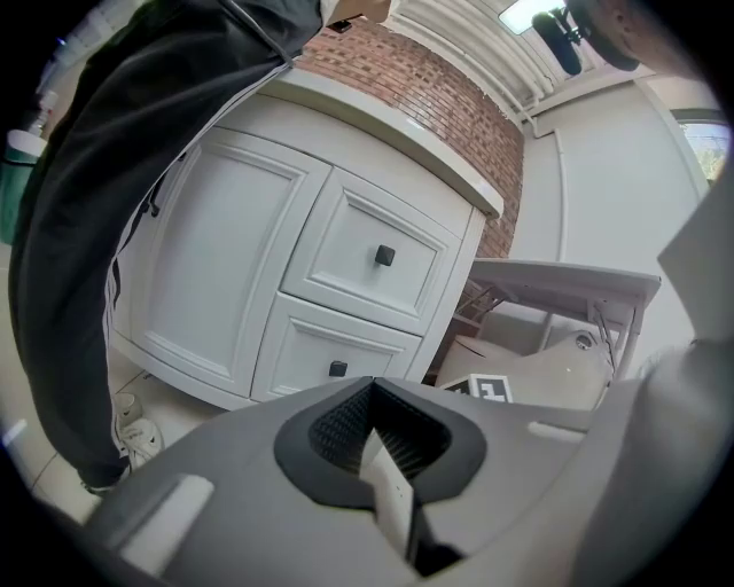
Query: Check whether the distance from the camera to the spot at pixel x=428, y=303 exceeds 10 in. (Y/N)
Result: Y
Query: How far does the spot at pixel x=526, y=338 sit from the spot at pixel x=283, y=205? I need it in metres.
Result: 1.251 m
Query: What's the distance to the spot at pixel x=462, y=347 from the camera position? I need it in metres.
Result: 0.663 m
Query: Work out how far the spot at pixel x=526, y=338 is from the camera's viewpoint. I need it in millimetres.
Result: 783 mm
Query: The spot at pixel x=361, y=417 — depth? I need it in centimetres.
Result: 8.9 cm
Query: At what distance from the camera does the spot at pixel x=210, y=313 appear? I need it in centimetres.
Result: 22.8 cm
